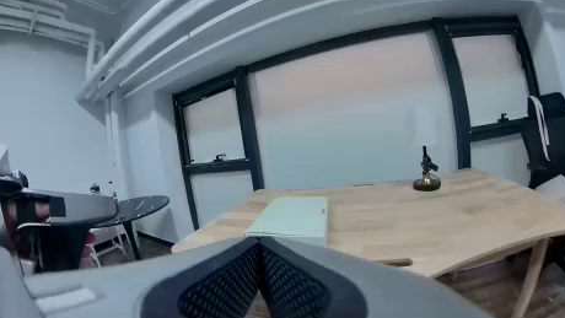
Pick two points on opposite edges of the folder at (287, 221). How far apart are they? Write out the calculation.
Actual size ≈ 23.8 cm
Edge pixels: (254, 221), (327, 221)
Size in pixels = 327 - 254 = 73 px
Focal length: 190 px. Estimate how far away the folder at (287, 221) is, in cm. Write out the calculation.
Distance = focal length · actual size / size in pixels = 190 · 23.8 / 73 = 61.9 cm
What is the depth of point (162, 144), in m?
1.776
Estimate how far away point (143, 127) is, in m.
1.839
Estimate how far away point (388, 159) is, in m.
1.190
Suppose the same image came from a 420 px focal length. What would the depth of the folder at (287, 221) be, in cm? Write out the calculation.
Distance = focal length · actual size / size in pixels = 420 · 23.8 / 73 = 136.9 cm
